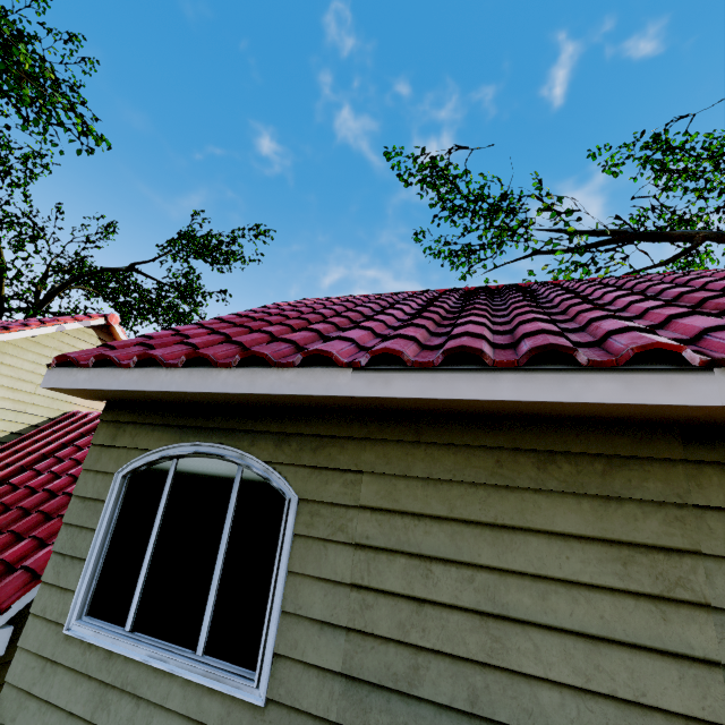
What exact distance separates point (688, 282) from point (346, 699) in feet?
18.6

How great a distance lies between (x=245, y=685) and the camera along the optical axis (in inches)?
97.7

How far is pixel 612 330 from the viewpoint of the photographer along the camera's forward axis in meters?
2.35

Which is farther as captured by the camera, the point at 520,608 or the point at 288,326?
the point at 288,326

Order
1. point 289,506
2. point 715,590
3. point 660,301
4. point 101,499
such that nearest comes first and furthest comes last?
point 715,590
point 289,506
point 660,301
point 101,499

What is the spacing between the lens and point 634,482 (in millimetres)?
2195

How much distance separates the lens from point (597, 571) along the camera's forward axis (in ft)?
6.89

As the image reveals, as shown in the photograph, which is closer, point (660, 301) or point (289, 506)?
point (289, 506)

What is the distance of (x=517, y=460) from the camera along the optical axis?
8.02ft

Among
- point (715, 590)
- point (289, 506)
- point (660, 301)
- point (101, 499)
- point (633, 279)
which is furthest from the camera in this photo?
point (633, 279)

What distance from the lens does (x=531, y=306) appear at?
3654 mm

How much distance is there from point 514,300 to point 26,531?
26.1 feet

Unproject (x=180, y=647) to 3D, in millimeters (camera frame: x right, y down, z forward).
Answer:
(-1389, 2177, 2770)

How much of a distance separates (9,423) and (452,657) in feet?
36.9

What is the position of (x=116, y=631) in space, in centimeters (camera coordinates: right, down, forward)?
(-201, 220, 296)

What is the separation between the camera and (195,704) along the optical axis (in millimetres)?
2541

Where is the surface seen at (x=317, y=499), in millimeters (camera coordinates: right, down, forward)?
(-343, 1046, 2777)

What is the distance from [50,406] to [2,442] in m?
1.24

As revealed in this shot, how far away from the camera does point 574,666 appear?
199 cm

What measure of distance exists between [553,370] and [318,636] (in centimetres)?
231

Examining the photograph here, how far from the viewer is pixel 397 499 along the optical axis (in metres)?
2.60

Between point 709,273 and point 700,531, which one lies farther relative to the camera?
point 709,273

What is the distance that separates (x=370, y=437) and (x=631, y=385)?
1694mm
